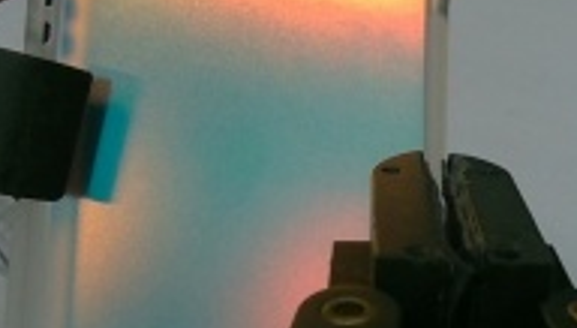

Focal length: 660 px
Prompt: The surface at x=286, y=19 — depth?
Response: 17 cm

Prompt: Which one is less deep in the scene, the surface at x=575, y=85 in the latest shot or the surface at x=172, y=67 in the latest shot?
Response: The surface at x=172, y=67 in the latest shot

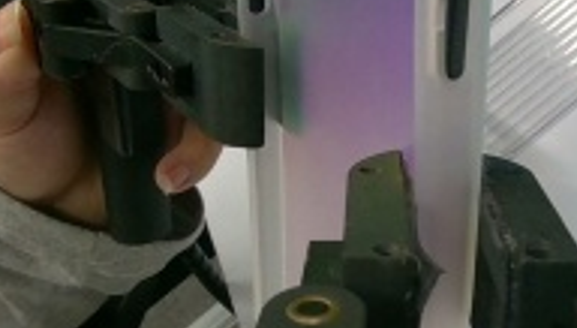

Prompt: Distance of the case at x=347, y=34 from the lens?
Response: 13 cm

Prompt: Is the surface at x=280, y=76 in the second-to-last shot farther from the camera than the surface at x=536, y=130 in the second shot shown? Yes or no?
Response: No

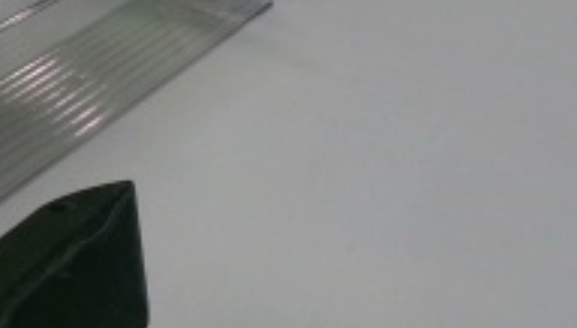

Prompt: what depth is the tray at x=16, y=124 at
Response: 36 cm

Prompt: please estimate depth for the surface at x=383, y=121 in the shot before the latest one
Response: 12 cm

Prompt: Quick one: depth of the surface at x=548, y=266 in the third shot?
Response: 24 cm

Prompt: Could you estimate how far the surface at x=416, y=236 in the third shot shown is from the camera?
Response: 26 cm

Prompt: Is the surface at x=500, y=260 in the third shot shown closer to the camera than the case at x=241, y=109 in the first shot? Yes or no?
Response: No

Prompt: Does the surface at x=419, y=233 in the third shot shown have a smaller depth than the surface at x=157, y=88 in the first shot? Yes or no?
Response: No

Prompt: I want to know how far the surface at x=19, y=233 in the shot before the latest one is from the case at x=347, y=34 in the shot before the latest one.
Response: 19 cm

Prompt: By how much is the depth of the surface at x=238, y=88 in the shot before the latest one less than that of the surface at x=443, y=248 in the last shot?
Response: 9 cm

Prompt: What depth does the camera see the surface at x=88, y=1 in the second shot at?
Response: 19 cm

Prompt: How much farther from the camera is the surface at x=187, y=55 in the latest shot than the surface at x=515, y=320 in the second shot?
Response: 31 cm

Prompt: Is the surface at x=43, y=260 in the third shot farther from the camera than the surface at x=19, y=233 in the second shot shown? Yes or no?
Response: No

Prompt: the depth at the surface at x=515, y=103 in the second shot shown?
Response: 35 cm

